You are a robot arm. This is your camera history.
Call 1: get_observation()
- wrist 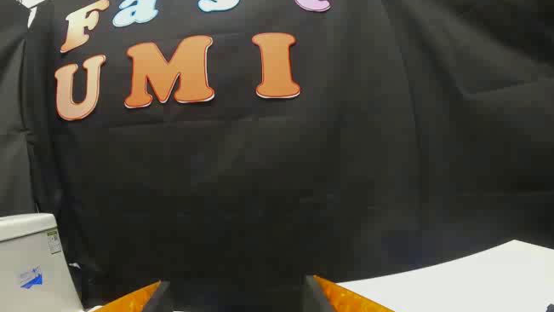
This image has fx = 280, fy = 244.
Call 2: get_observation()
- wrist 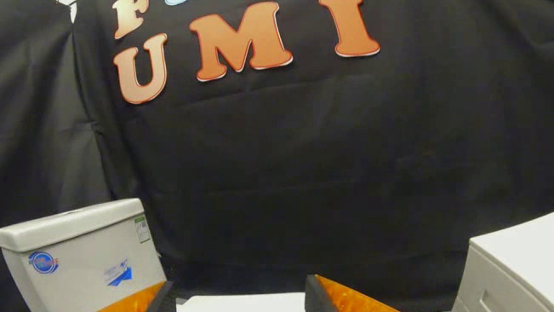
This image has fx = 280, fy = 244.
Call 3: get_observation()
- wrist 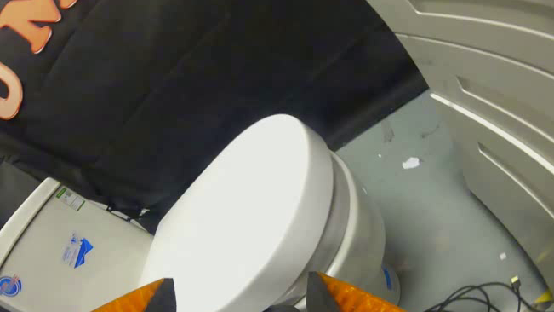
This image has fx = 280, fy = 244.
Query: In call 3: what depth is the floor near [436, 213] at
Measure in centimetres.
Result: 53.8 cm
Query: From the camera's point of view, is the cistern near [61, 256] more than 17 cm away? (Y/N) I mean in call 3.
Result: Y
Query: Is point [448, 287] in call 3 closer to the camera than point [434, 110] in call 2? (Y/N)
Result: Y
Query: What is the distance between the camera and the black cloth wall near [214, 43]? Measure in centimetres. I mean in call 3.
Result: 89.6 cm
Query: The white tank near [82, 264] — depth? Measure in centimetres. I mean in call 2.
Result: 40.2 cm
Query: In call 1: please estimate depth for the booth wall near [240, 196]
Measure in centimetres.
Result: 110.5 cm
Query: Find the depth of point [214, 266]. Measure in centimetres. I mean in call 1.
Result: 109.5 cm
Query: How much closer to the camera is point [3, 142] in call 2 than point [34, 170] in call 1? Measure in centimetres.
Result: 24.5 cm
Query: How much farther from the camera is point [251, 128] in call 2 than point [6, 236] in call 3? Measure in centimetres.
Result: 81.5 cm
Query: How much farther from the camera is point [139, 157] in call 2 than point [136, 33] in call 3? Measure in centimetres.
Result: 48.0 cm
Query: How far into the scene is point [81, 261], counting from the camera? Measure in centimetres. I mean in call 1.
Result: 113.9 cm
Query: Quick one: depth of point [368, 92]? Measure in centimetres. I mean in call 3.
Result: 108.8 cm
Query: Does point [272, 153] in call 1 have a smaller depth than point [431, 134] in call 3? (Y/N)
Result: N
